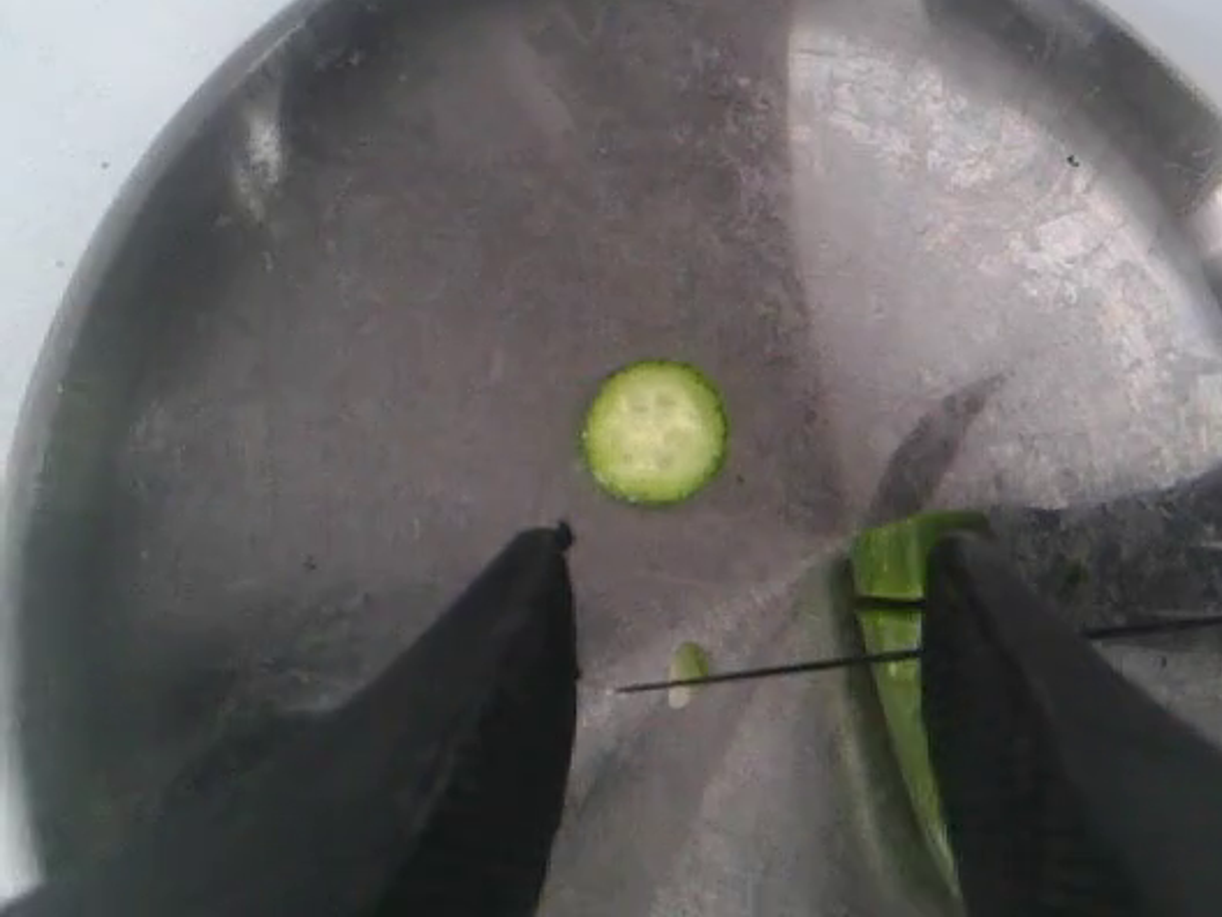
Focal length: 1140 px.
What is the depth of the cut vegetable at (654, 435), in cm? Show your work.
Real size ≈ 2.3 cm
Endpoints: (654, 362), (654, 503)
Size in the image = 503 - 362 = 141 px
Depth = focal length · real size / size in the image = 1140 · 2.3 / 141 = 18.6 cm
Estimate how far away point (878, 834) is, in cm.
18.8
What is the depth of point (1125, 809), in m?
0.070
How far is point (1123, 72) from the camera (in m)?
0.254
